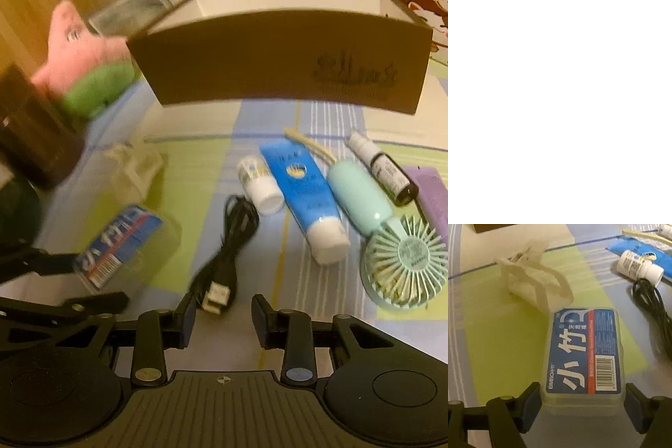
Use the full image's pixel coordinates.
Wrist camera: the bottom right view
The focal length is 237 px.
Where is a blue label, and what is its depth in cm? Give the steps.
Pixel: (584, 357)
Opposite edges: (549, 351), (619, 354)
Span in the image = sqrt((619 - 549)^2 + (354 - 351)^2) = 70 px
Actual span ≈ 4.5 cm
Depth = focal length * actual span / span in the image = 237 * 4.5 / 70 = 15.2 cm
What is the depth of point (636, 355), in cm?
20.6
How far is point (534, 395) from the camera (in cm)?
12.5
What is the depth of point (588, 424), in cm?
17.2
